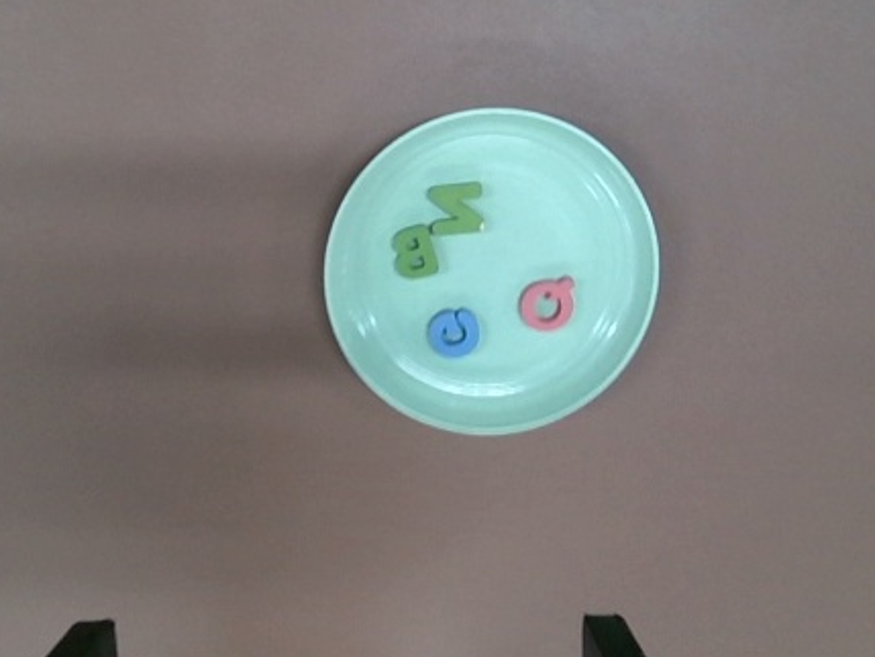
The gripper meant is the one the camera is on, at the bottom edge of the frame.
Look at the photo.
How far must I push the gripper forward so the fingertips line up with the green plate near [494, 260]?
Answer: 327 mm forward.
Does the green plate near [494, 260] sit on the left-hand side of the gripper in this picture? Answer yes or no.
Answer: no
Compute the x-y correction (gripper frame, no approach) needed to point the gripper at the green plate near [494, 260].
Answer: 70 mm right, 73 mm up.
